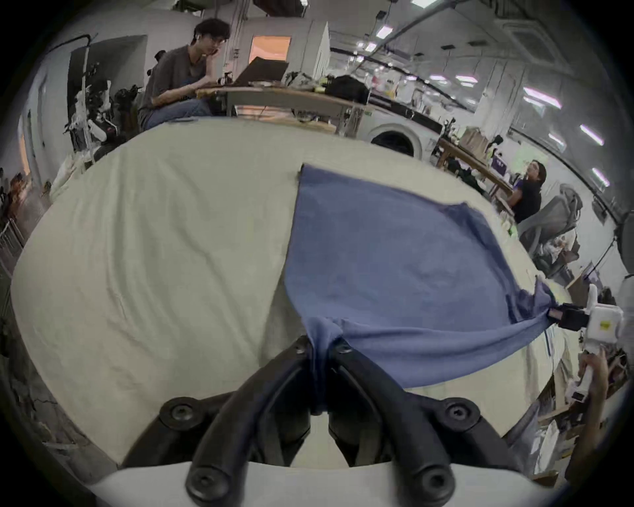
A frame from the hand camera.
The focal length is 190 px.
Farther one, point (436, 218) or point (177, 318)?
point (436, 218)
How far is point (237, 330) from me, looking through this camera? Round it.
~16 cm
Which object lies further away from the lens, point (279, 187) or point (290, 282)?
point (279, 187)
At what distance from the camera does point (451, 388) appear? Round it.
~16 cm
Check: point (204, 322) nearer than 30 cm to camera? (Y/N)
Y
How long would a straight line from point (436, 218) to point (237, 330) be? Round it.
~46 cm
